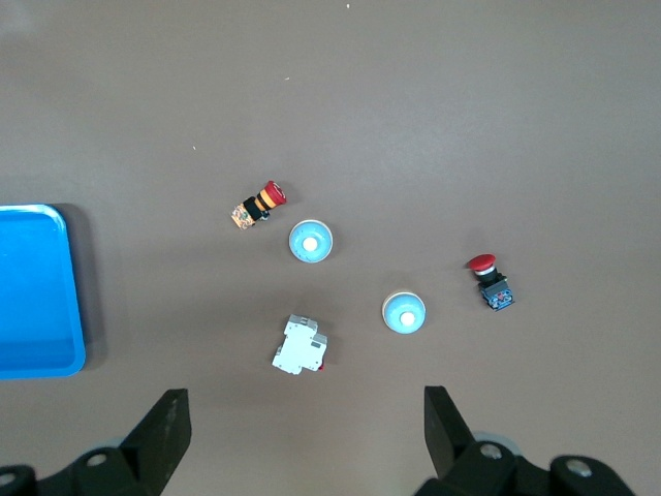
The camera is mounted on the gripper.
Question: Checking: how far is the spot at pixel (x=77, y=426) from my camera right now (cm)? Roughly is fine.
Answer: The spot at pixel (x=77, y=426) sits about 65 cm away.

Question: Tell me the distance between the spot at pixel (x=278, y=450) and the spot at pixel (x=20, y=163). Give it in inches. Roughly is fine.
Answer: Somewhere around 23 in.

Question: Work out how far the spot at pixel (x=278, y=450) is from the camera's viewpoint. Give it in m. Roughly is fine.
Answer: Depth: 0.65 m.

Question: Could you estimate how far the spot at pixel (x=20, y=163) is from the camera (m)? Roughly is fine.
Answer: Roughly 0.59 m from the viewpoint.

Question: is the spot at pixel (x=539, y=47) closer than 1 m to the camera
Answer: yes

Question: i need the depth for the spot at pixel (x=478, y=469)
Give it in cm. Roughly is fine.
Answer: About 10 cm.

